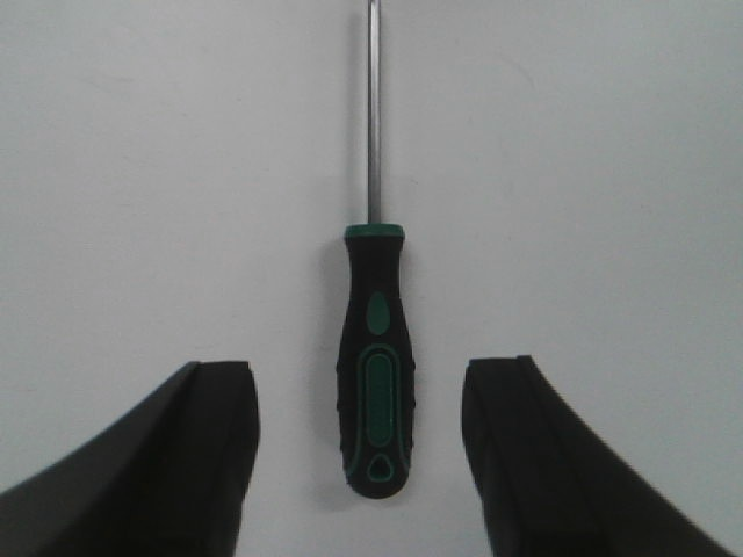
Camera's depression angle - 84°
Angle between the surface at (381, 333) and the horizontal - 13°
